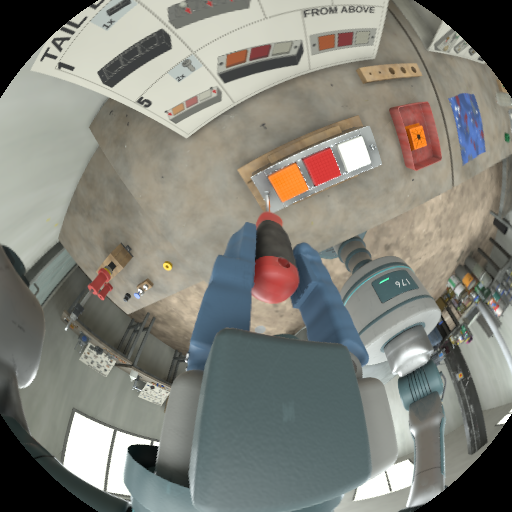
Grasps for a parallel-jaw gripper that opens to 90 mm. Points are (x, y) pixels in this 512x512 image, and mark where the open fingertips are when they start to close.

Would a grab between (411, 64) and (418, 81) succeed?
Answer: No

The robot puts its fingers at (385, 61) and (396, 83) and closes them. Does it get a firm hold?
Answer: Yes

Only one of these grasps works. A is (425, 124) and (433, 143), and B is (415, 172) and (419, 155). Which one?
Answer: B

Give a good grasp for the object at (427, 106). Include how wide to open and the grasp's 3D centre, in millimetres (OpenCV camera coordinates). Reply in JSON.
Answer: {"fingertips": [[420, 152], [425, 170]], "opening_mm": 47, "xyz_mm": [384, -216, 247]}

